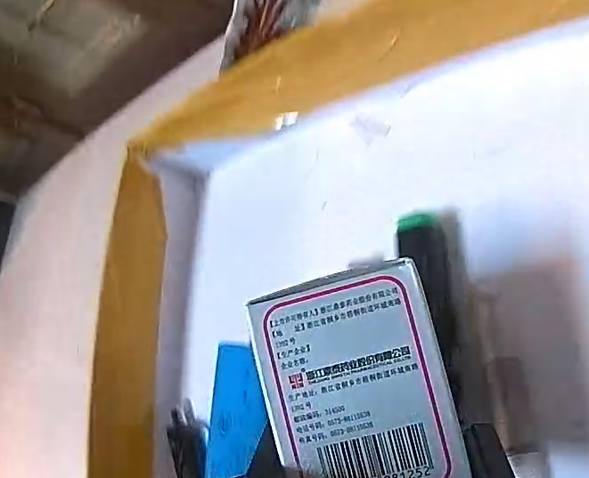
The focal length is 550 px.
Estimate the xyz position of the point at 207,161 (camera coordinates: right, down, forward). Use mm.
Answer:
(-40, -36, 249)

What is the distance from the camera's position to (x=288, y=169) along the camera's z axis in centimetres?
21.9

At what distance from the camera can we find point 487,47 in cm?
16.2

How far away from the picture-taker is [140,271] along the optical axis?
236mm

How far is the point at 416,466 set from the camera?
0.095 metres

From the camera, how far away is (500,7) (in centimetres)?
14.5

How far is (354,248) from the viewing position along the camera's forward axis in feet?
0.602

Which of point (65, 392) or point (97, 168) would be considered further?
point (97, 168)

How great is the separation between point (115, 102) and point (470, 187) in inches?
67.24

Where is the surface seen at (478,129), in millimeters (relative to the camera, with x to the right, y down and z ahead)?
(56, -35, 163)

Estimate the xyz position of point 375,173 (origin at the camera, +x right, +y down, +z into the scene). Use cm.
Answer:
(2.7, -2.3, 18.7)

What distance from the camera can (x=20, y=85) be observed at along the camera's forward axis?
161.2 centimetres

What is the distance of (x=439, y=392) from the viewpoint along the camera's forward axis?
98mm

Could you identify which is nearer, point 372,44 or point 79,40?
point 372,44

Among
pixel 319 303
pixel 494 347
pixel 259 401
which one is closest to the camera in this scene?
pixel 319 303

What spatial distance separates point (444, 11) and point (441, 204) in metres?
0.060

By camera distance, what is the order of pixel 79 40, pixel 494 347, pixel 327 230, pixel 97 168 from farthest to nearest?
1. pixel 97 168
2. pixel 79 40
3. pixel 327 230
4. pixel 494 347

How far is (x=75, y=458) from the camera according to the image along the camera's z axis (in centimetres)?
129.2

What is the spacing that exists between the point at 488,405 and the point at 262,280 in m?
0.104

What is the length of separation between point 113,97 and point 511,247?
5.606 ft

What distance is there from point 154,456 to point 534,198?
0.599 feet

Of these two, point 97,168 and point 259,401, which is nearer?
point 259,401

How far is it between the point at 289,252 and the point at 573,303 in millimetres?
107
